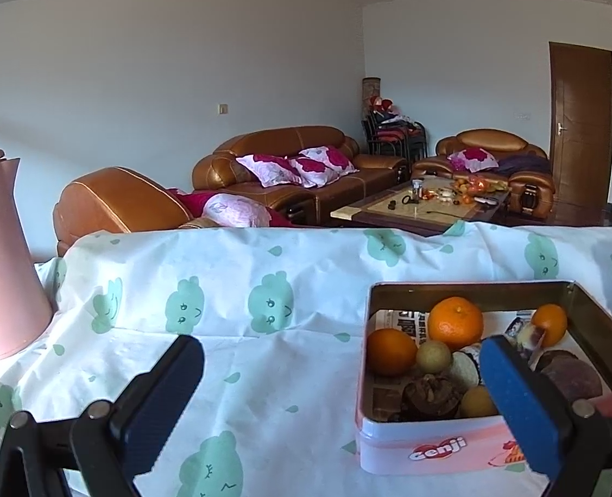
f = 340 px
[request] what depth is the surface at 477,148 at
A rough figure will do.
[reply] Estimated at 3.3m.
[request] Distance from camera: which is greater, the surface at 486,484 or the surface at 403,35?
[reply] Looks like the surface at 403,35.
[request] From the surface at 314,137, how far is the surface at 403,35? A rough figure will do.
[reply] approx 2.2m
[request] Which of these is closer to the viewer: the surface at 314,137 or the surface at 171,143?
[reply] The surface at 171,143 is the nearer one.
